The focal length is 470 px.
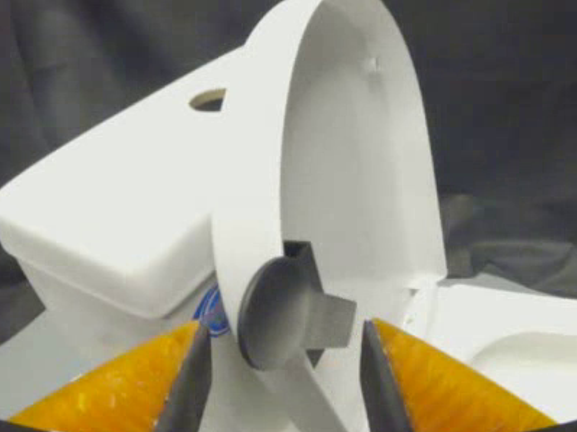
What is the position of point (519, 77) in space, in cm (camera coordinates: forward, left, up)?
(71.6, -40.1, 26.5)

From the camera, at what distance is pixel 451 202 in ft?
2.941

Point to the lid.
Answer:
[323, 153]

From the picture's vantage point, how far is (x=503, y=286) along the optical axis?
2.792ft

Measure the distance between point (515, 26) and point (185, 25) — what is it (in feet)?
2.056

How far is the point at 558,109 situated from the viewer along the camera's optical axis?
0.733m

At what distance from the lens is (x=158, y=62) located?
3.129 feet

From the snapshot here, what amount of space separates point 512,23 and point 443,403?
76.1cm

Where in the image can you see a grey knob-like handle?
(288,309)

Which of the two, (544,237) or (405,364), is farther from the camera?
(544,237)

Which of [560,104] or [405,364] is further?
[560,104]

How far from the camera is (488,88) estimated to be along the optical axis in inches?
29.65

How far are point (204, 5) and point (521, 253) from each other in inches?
33.15

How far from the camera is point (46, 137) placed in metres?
1.272

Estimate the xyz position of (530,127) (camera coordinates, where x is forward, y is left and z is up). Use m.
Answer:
(0.779, -0.445, 0.175)

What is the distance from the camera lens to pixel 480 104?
2.563 feet

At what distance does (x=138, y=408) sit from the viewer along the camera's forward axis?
0.099 m

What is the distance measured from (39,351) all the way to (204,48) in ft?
2.347
